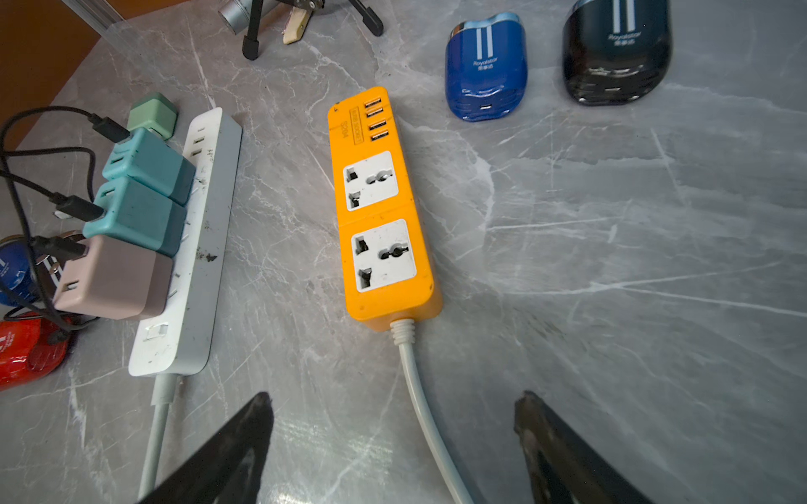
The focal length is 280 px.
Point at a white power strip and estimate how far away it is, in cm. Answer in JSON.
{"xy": [172, 340], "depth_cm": 18.4}
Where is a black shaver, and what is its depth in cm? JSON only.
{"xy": [618, 37], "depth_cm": 16.5}
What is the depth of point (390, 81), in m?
0.256
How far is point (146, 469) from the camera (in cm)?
16.7
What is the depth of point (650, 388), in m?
0.128
